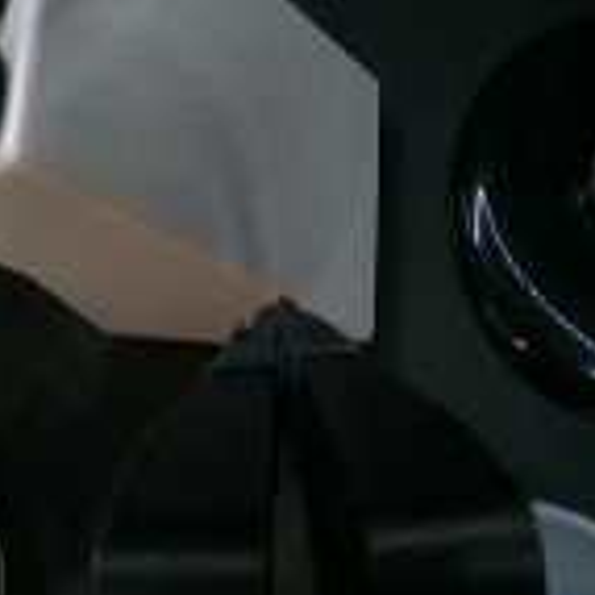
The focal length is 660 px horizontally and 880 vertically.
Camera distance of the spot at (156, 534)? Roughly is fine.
73 millimetres.

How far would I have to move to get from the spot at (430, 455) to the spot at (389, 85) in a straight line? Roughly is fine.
191 millimetres.

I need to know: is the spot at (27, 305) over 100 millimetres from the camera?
Yes.

